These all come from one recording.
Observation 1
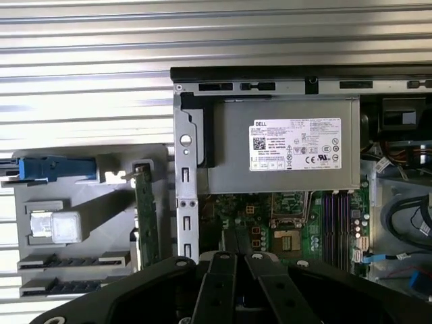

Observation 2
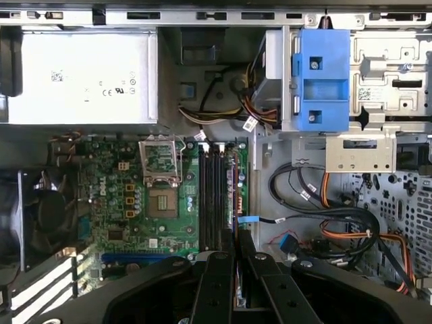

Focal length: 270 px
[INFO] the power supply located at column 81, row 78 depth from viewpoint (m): 0.224
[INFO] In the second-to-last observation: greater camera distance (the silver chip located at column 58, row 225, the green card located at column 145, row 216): green card
